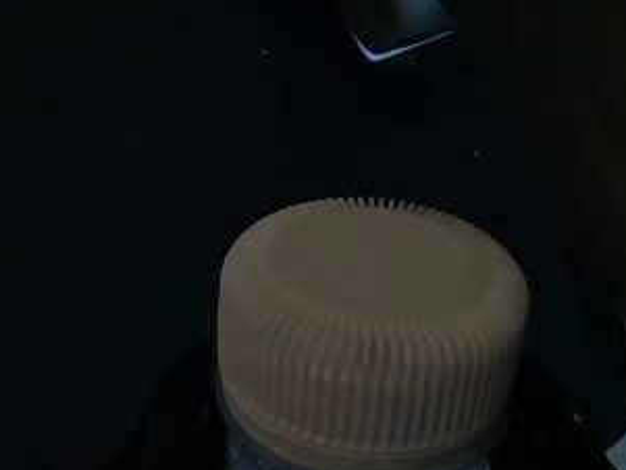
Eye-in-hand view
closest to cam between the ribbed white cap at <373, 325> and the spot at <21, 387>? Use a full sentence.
The nearer to the camera, of the ribbed white cap at <373, 325> and the spot at <21, 387>, is the ribbed white cap at <373, 325>.
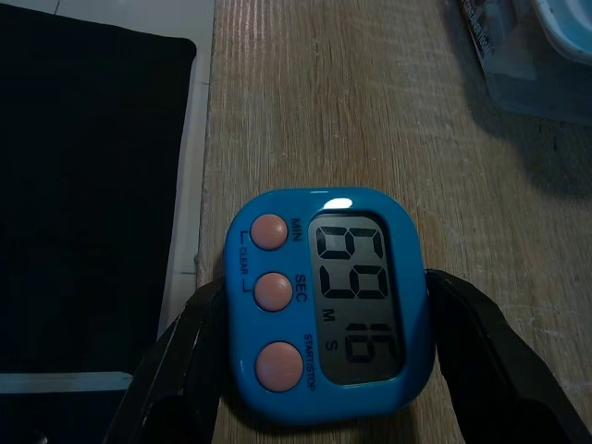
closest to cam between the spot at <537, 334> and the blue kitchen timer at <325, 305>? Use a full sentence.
The nearer to the camera, of the spot at <537, 334> and the blue kitchen timer at <325, 305>, is the blue kitchen timer at <325, 305>.
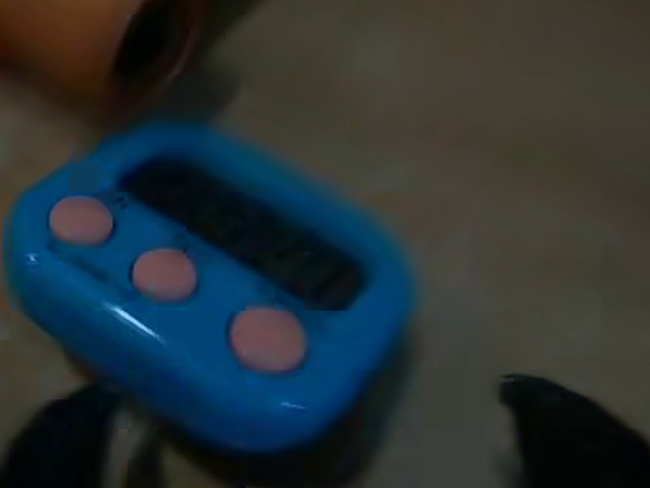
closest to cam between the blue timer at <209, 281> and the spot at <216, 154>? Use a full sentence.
The nearer to the camera, of the blue timer at <209, 281> and the spot at <216, 154>, is the blue timer at <209, 281>.
